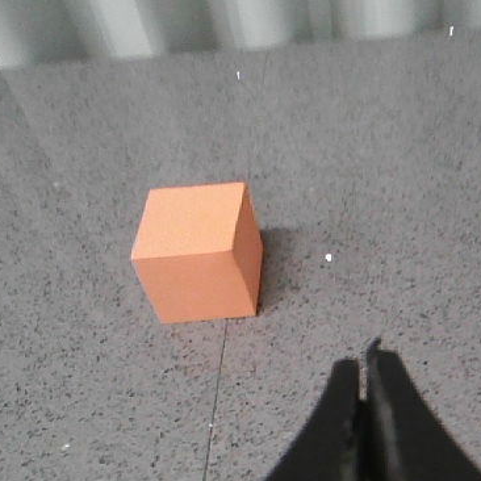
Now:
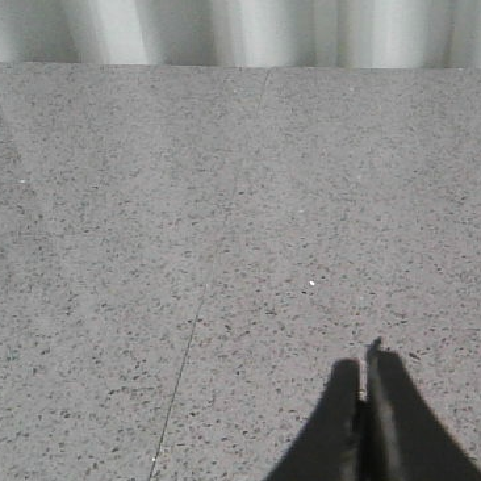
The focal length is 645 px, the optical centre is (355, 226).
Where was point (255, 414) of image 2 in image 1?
[291, 379]
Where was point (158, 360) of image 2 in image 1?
[202, 339]
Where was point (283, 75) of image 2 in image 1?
[282, 54]
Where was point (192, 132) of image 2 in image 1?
[204, 120]
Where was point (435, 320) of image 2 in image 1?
[441, 281]
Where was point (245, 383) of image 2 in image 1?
[279, 353]
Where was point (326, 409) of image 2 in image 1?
on the gripper
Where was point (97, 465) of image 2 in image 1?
[164, 434]
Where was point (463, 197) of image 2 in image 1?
[460, 162]
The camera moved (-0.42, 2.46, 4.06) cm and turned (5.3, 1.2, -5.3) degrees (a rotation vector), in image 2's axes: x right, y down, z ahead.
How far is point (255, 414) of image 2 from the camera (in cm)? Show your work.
Match in image 1: (291, 379)
Lens distortion: small
Without the rotation = (291, 379) rotated by (-5.3, -1.2, 5.3) degrees = (258, 437)
Disparity in y = 437 - 414 = 23 px
Pixels from centre = 437 - 226 = 211 px
Depth = (focal length × move down - pixels from centre × move ahead) / disparity = (645 × 2.46 - 211 × 4.06) / 23 = (1586.7 - 856.66) / 23 = 730.04 / 23 = 31.7 cm
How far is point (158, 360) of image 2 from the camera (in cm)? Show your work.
Match in image 1: (202, 339)
Lens distortion: small
Without the rotation = (202, 339) rotated by (-5.3, -1.2, 5.3) degrees = (172, 387)
Disparity in y = 387 - 360 = 27 px
Pixels from centre = 387 - 226 = 161 px
Depth = (focal length × move down - pixels from centre × move ahead) / disparity = (645 × 2.46 - 161 × 4.06) / 27 = (1586.7 - 653.66) / 27 = 933.04 / 27 = 34.6 cm
